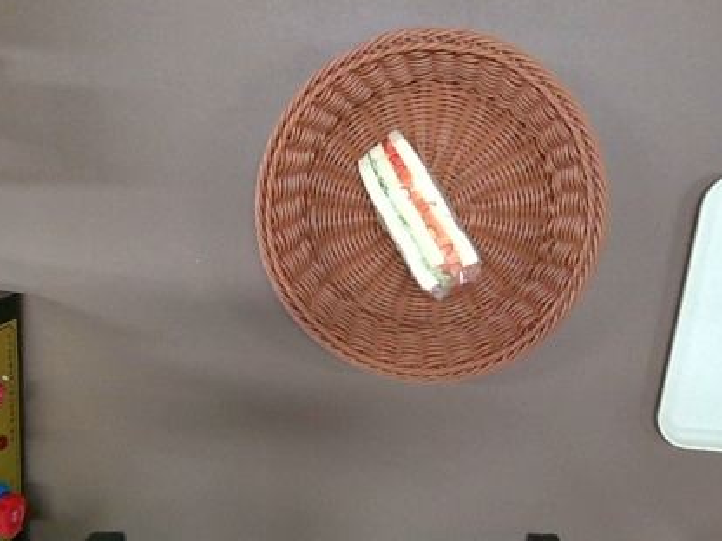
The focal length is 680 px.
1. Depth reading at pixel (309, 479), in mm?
About 678 mm.
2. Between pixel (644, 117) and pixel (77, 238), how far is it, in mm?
It's about 532 mm.
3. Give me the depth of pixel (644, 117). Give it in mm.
Its depth is about 596 mm.
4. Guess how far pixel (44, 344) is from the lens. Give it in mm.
Maybe 670 mm.
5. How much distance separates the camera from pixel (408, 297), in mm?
Roughly 626 mm from the viewpoint.
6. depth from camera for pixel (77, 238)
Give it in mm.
Depth: 649 mm.
